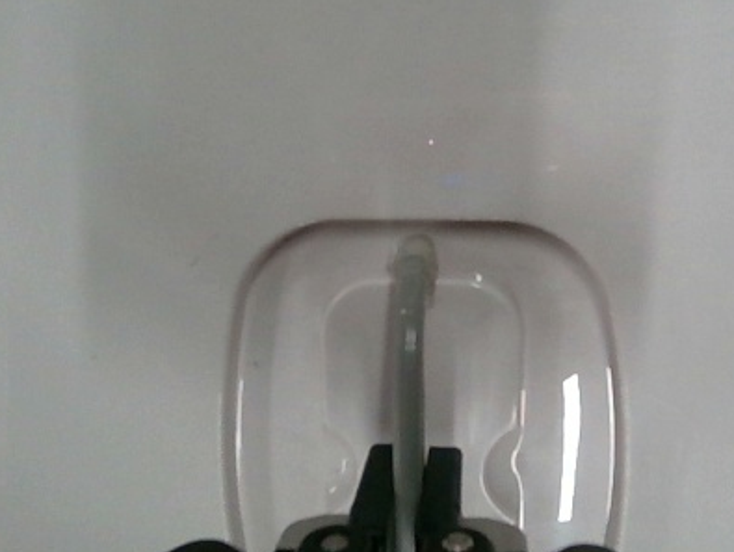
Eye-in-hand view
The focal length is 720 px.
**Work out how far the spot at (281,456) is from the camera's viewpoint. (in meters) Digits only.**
0.188

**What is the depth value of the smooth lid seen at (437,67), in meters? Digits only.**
0.160

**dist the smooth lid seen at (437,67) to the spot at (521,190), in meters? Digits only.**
0.034

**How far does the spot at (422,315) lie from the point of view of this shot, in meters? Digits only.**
0.163

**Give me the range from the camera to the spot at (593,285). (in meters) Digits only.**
0.166

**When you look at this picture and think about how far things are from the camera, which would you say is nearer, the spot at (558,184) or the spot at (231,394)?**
spot at (558,184)

